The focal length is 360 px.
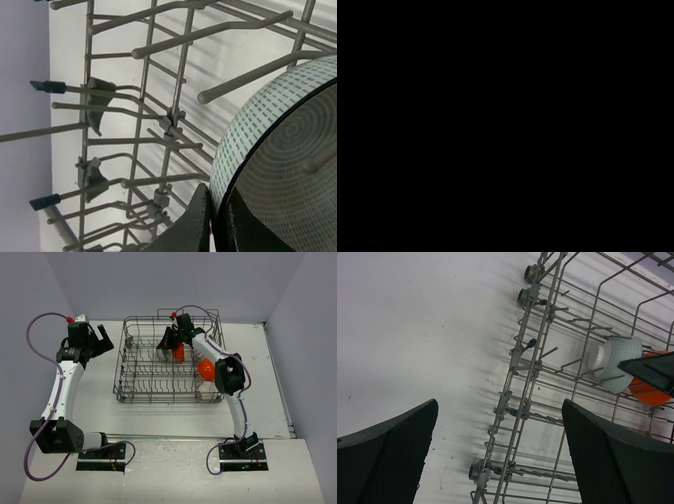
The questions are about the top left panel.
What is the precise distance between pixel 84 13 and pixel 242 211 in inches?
14.81

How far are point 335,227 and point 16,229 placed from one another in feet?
2.450

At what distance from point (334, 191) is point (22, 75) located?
0.560m

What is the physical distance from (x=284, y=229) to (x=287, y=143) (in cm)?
4.2

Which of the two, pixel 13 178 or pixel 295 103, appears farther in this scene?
pixel 13 178

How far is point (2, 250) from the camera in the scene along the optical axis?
0.786 m

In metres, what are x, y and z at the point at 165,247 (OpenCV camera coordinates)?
(-0.001, 0.028, 0.083)

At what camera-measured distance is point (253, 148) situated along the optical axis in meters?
0.111

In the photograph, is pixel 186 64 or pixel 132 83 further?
pixel 132 83

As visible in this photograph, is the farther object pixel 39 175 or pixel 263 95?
pixel 39 175

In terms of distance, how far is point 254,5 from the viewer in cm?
22.5

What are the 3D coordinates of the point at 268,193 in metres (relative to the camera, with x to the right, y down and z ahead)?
(0.048, 0.032, 0.166)

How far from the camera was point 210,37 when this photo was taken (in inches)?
10.63

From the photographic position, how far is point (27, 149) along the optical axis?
27.39 inches

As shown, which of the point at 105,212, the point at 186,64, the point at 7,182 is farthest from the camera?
the point at 7,182

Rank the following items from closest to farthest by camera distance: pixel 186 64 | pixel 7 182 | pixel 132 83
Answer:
pixel 186 64 < pixel 132 83 < pixel 7 182

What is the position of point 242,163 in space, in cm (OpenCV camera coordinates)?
(2.4, 1.2, 11.2)

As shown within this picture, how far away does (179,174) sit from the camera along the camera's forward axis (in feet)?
1.071

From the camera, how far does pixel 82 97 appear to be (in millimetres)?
293

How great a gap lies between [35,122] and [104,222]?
0.850ft

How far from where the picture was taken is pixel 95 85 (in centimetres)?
29.5

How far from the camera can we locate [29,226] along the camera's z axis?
0.794m

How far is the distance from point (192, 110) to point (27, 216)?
597 mm
